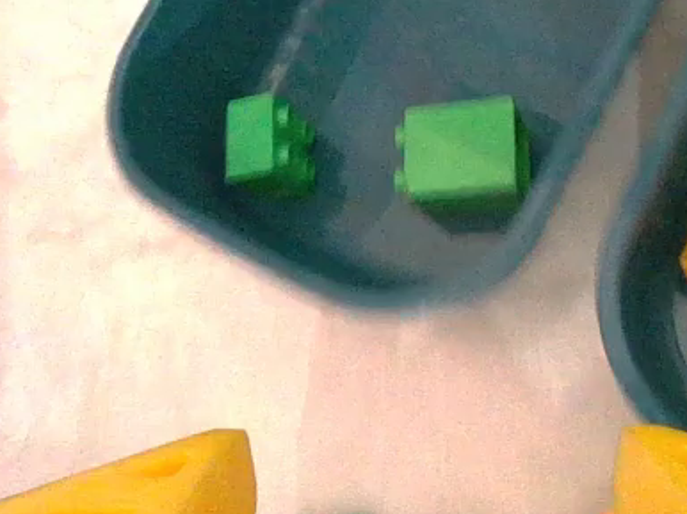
Say the robot moves its gripper 240mm forward in the direction it's pointing. Would the fingertips end up past where they'd be level with the green block located at <467, 164>? Yes or no?
Yes

Does the green block located at <467, 164> lie to the left of the claw here? Yes or no?
No

